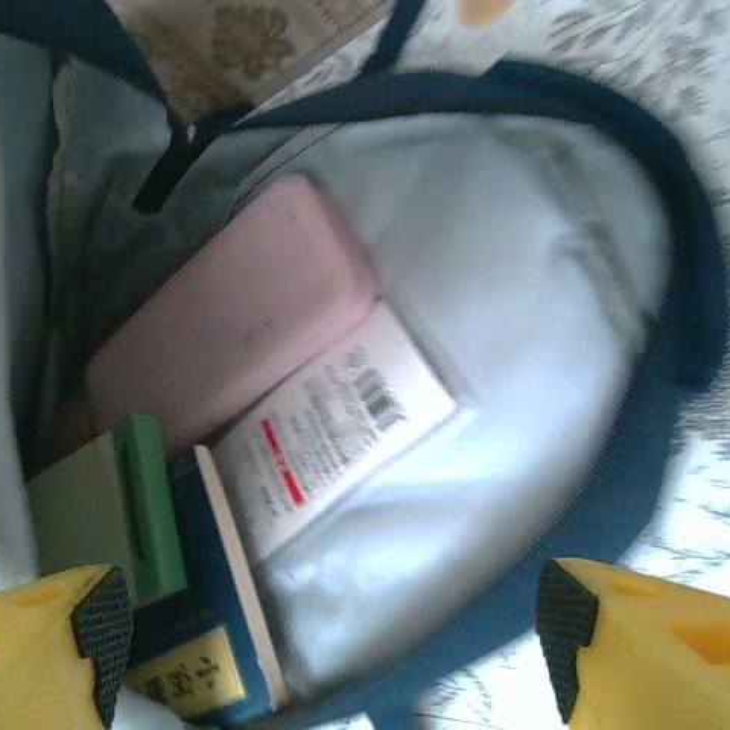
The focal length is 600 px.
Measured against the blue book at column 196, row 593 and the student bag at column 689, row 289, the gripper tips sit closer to the blue book.
